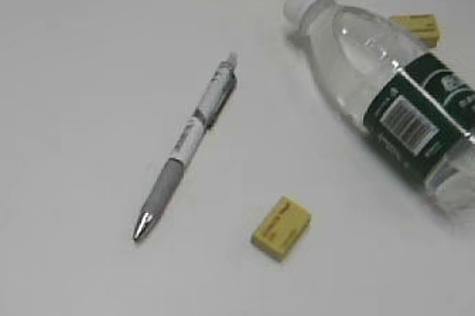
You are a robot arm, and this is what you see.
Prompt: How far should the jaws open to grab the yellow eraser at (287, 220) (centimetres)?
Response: 2.2 cm.

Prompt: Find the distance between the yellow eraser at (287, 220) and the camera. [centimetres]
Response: 39.7 cm.

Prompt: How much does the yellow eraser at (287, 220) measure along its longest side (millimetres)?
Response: 34 mm.

